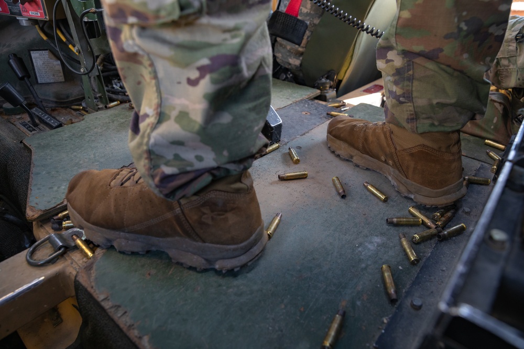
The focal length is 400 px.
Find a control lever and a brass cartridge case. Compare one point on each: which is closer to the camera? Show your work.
Control lever: pixel (24, 77), depth ≈ 84.1 cm
Brass cartridge case: pixel (389, 283), depth ≈ 46.5 cm
Depths: 46.5 < 84.1
Closer to the camera: brass cartridge case
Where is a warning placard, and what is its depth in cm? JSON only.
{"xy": [46, 66], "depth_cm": 94.5}
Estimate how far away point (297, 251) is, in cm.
51.0
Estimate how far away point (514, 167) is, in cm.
31.3
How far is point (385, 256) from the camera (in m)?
0.505
